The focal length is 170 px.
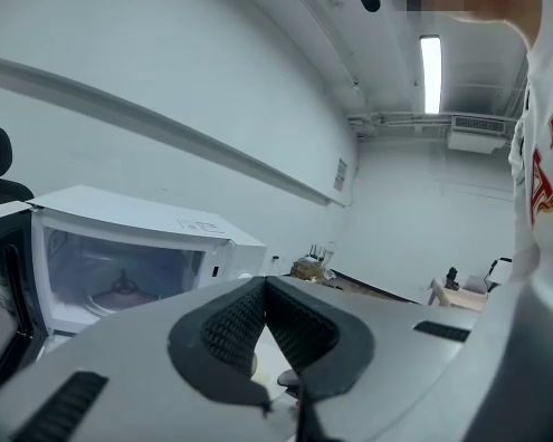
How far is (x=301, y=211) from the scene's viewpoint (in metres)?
2.431

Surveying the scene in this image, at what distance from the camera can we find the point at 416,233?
8.400ft

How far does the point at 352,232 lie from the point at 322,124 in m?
2.136

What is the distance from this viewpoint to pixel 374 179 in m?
3.033

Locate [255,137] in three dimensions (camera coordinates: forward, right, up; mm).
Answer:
(1401, -187, 754)

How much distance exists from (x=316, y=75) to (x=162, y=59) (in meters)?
1.981

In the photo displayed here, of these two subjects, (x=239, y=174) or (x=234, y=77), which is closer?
(x=234, y=77)

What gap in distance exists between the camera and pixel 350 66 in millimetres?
1578

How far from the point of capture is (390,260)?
9.160ft

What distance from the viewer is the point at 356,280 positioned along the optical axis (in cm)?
311.4

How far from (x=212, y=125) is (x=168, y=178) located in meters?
0.537

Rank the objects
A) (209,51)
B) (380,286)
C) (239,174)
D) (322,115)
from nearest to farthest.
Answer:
(209,51) → (239,174) → (322,115) → (380,286)

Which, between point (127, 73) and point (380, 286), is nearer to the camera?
point (127, 73)

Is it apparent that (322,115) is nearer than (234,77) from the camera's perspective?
No

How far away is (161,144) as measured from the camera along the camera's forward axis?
1003 mm

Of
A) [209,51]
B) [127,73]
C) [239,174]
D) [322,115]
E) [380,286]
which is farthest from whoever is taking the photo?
[380,286]

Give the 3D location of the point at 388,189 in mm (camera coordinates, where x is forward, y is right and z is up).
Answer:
(2880, 2127, 545)

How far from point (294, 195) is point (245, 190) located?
798 mm

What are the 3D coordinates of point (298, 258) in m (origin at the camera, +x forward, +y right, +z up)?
(2.700, 0.357, -0.600)

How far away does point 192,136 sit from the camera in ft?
3.780

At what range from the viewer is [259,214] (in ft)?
6.211

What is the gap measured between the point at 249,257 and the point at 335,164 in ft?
8.764

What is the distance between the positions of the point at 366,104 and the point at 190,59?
255.0cm
